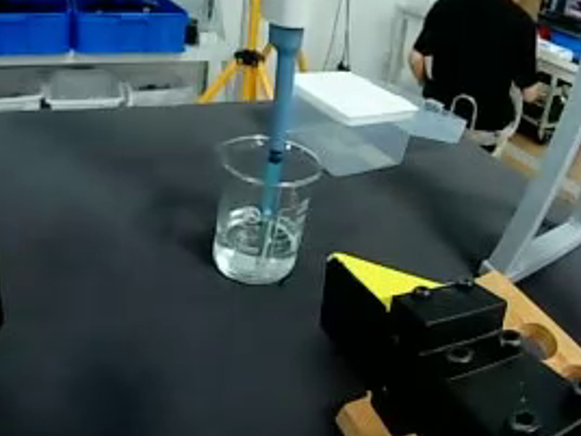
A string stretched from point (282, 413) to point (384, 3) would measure 2750 mm.
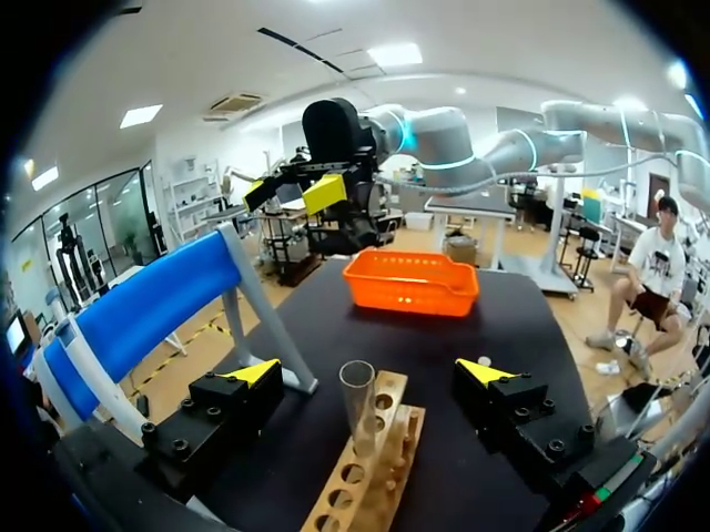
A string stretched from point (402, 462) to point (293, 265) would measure 2501 mm.
